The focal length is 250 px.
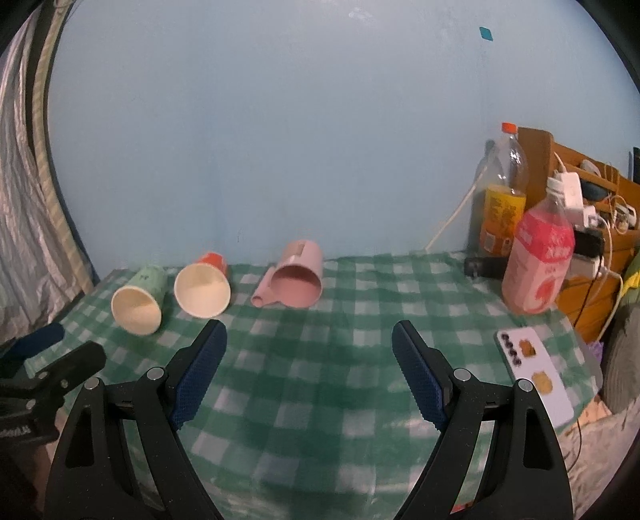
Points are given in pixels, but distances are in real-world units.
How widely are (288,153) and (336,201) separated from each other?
0.398ft

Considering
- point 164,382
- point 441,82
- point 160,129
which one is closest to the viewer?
point 164,382

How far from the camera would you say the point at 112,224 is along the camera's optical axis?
485 mm

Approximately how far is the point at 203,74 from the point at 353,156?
32.0cm

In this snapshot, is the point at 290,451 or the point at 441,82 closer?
the point at 290,451

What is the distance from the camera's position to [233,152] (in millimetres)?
399

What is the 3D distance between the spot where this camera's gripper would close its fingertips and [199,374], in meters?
0.067

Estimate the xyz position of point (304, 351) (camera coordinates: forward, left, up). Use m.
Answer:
(0.282, 0.007, -0.110)

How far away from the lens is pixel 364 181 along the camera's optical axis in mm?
410

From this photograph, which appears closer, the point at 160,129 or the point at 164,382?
the point at 164,382

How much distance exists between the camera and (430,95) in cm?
32.0

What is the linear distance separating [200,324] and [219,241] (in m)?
0.203

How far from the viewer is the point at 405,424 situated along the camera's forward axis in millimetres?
181

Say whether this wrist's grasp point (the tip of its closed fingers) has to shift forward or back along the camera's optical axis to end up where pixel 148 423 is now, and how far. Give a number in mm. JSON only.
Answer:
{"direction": "back", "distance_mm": 83}

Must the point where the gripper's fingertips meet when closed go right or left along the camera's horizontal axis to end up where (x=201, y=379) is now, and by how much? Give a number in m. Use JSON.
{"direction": "left", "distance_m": 0.042}

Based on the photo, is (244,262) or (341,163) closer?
(341,163)

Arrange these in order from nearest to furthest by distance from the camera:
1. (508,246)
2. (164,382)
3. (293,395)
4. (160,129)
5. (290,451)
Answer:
1. (164,382)
2. (290,451)
3. (293,395)
4. (508,246)
5. (160,129)

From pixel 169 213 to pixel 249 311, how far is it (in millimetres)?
296

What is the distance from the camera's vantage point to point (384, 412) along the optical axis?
0.197 metres

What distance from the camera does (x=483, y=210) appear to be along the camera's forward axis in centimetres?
39.8

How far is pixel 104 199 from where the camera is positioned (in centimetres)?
45.3

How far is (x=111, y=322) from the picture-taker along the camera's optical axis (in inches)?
13.33

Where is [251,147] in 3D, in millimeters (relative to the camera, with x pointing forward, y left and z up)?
(394, 104, 197)

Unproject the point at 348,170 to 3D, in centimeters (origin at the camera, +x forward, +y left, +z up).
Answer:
(40.4, -6.6, 15.4)

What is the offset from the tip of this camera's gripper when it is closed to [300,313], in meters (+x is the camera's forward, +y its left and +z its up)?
(0.218, 0.015, -0.040)

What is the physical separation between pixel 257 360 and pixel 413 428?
19.1cm

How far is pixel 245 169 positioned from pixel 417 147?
31.0 centimetres
